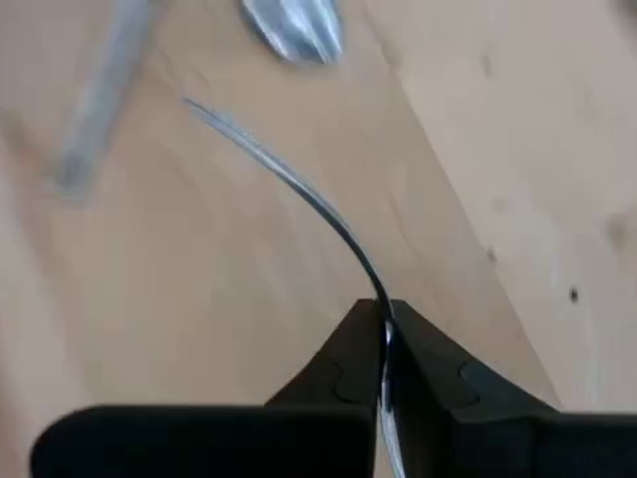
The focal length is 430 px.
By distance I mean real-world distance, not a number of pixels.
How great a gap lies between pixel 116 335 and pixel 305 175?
0.118m

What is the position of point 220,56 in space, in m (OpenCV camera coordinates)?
(-0.047, -0.088, 0.209)

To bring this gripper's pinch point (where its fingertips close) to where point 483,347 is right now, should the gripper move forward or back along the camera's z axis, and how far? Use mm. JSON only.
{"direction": "forward", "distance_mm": 65}

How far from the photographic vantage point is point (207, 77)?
0.687 ft

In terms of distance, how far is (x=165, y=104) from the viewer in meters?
0.213

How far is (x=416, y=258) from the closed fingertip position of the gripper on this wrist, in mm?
79

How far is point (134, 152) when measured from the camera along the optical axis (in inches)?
8.44

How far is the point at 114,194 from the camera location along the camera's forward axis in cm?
21.5

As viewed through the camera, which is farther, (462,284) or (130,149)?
(130,149)

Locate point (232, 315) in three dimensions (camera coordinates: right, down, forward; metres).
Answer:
(-0.038, 0.035, 0.197)

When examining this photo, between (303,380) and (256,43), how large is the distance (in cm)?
18.2

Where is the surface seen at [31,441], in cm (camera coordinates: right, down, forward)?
(-13.9, 9.8, 21.3)

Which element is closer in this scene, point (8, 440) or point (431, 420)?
point (431, 420)

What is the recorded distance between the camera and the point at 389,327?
0.288ft

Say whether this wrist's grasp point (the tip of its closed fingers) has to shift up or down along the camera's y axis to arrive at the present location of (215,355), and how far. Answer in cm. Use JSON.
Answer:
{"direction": "down", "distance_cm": 3.4}

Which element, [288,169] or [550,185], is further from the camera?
[288,169]

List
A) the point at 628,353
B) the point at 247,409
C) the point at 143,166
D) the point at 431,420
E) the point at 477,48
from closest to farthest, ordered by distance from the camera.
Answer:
the point at 247,409 → the point at 431,420 → the point at 628,353 → the point at 477,48 → the point at 143,166

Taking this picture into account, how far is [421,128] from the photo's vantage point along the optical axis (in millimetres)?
186

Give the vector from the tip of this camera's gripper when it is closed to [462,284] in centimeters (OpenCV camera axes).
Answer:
(4.4, 0.0, 6.9)

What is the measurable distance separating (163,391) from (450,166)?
6.46 inches

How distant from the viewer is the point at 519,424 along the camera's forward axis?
40mm

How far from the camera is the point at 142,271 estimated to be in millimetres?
208

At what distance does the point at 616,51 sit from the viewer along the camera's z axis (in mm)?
172

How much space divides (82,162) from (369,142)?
0.143m

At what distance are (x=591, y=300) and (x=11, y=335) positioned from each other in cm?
26.9

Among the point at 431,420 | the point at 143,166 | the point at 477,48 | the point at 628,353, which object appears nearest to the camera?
the point at 431,420

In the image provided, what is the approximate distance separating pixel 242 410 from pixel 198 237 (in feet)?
0.576
